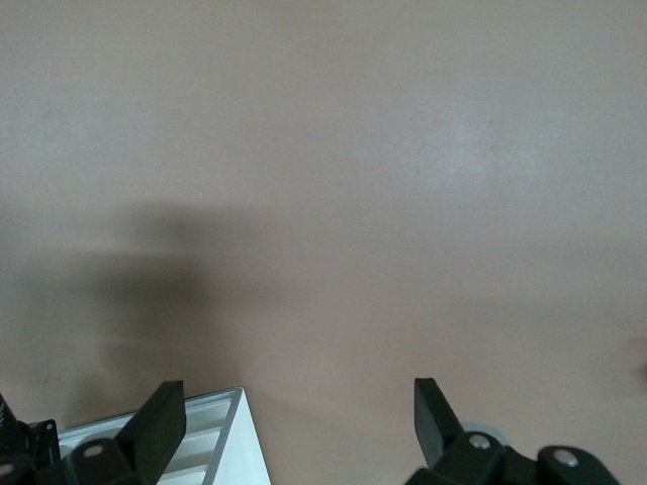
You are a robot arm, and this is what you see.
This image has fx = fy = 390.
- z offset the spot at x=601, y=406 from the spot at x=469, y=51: 9 cm
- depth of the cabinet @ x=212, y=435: 47 cm
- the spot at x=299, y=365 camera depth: 55 cm
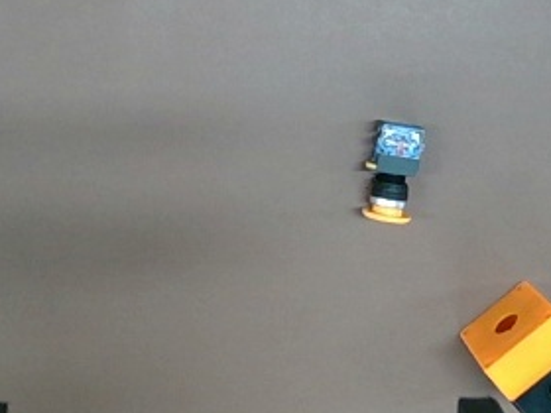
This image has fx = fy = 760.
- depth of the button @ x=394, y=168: 58 cm
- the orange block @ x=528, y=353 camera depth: 58 cm
